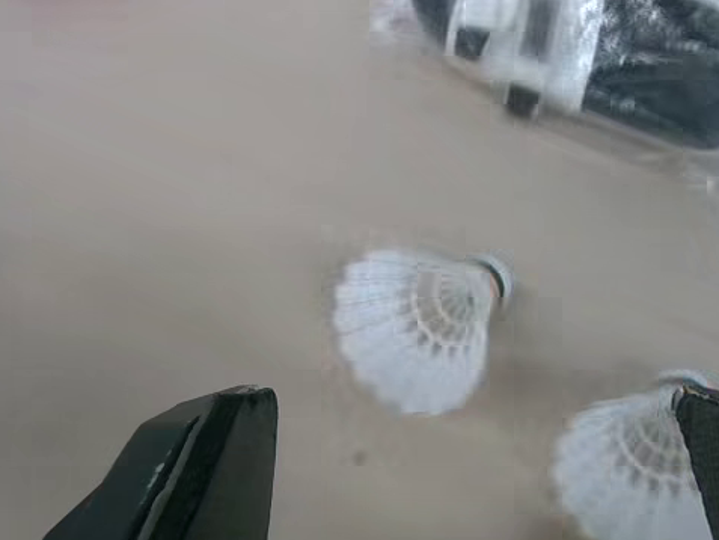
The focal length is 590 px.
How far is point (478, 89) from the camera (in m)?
0.386
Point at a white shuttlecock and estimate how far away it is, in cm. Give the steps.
Pixel: (412, 314)
Edges: (336, 326), (487, 337)
Apparent size = √((487 - 336)² + (337 - 326)²) = 151 px
Actual size ≈ 6.0 cm
Depth = focal length × actual size / apparent size = 590 × 6.0 / 151 = 23.4 cm
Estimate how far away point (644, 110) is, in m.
0.342
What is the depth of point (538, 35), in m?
0.347
